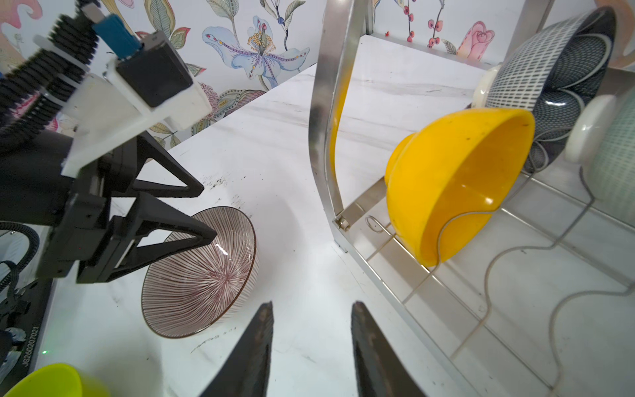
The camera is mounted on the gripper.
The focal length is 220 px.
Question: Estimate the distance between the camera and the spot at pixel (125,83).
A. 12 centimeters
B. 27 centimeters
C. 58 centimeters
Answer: A

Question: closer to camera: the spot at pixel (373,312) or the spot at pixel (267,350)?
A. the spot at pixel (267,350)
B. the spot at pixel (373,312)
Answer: A

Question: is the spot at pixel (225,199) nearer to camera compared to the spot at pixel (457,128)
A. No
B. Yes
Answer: A

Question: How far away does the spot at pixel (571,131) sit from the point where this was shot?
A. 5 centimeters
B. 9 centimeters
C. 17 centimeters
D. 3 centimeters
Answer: C

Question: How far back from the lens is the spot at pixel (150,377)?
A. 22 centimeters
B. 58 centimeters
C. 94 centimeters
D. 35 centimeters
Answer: A

